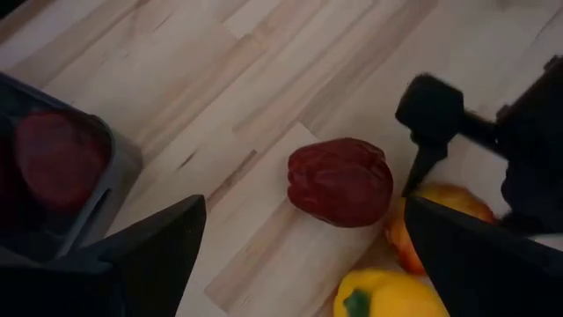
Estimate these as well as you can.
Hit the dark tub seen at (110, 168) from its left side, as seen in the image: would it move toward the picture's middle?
yes
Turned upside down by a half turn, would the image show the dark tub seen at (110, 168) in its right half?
yes
